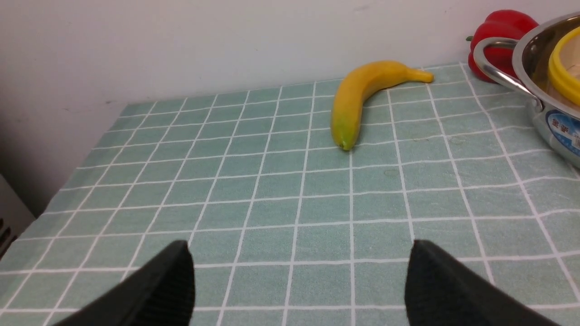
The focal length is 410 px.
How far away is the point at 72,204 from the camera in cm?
44.6

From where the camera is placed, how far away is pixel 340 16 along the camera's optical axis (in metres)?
0.515

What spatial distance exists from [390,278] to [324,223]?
7.7 centimetres

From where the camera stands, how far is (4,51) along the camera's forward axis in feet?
1.957

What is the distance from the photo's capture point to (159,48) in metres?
0.574

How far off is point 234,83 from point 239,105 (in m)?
0.054

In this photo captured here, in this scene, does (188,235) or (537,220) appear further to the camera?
(188,235)

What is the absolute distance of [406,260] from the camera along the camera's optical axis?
30.5 cm

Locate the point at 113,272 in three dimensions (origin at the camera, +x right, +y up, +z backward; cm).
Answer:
(-15.2, -8.9, -35.2)

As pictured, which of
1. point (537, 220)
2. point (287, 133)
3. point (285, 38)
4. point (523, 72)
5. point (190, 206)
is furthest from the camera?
point (285, 38)

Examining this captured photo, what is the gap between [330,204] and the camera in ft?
1.208

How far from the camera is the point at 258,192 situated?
1.323 feet

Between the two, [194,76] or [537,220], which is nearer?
[537,220]

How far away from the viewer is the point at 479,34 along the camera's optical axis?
0.448 metres

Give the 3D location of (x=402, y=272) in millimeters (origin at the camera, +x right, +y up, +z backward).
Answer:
(80, -76, -297)

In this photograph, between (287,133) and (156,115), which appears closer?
(287,133)

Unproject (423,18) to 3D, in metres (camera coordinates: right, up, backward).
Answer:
(0.162, 0.184, -0.506)

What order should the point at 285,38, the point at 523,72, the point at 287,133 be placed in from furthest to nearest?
1. the point at 285,38
2. the point at 287,133
3. the point at 523,72

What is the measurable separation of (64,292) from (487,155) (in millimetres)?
391

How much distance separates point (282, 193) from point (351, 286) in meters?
0.128

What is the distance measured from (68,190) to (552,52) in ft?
1.692

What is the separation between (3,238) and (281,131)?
530 mm

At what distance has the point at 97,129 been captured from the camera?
0.674 metres
